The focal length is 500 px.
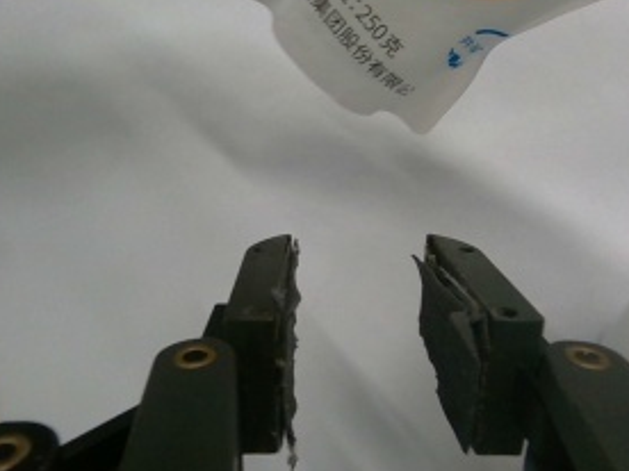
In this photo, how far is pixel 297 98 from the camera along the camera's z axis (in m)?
0.231

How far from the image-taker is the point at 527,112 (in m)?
0.211

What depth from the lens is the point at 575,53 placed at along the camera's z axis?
23.3cm

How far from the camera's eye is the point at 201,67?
0.835ft

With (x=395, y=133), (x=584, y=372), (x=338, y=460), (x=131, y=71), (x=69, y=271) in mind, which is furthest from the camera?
(x=131, y=71)

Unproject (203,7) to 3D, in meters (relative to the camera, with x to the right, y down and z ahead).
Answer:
(-0.065, -0.134, 0.293)

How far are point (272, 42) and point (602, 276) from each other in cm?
19.5

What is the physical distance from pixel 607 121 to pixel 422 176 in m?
0.082

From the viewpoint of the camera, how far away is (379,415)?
137 millimetres

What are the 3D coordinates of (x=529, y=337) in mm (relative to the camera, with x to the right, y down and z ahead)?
(31, 15, 71)

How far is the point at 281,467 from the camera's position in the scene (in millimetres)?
131

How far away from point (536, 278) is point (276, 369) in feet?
0.378

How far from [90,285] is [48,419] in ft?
0.155

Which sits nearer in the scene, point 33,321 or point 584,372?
point 584,372

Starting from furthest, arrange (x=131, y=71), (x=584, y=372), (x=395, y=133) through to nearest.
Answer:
(x=131, y=71), (x=395, y=133), (x=584, y=372)

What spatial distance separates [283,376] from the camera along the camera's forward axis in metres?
0.077

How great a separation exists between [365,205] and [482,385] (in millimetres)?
119

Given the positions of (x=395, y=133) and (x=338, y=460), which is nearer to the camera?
(x=338, y=460)

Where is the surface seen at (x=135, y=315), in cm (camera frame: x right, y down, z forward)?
(-6.0, 2.7, 16.5)

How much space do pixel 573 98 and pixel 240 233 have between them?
0.153 metres

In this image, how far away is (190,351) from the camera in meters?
0.071

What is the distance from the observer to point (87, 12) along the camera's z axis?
12.02 inches

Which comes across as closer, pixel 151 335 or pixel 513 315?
pixel 513 315
